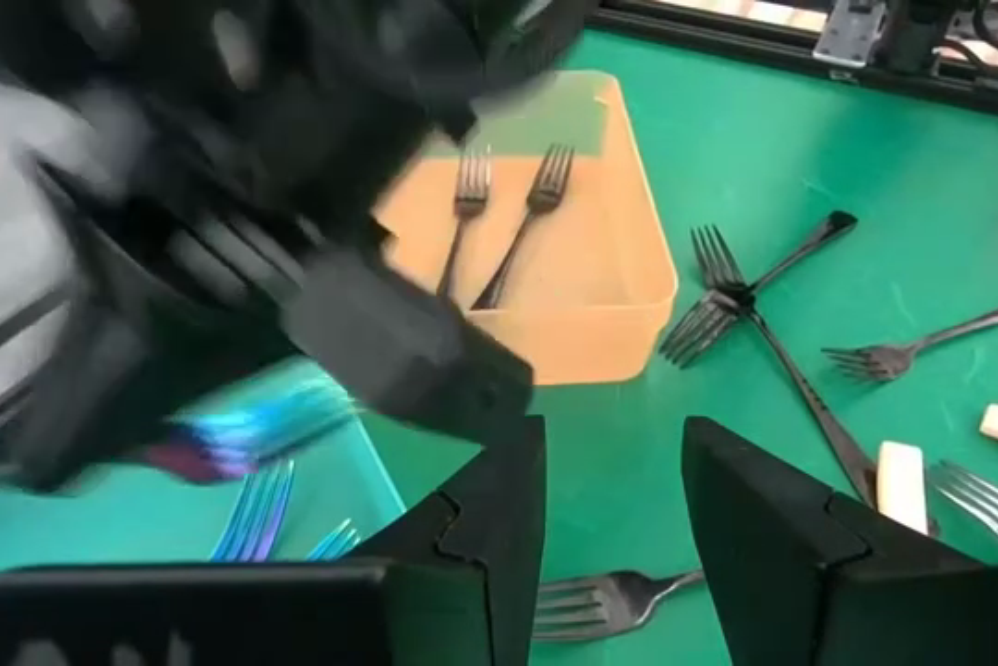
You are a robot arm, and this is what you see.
If the cream handle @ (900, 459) and the dark grey fork @ (547, 191) were packed into a tray keeping their left-to-right order from the photo, which end would the dark grey fork @ (547, 191) go in, left or right?
left
Which of the blue fork @ (261, 507) or the cream handle would a right-to-left scan of the image pass over second?
the blue fork
If the right side of the image is trimmed away right up to the gripper, is the blue fork @ (261, 507) removed?
no
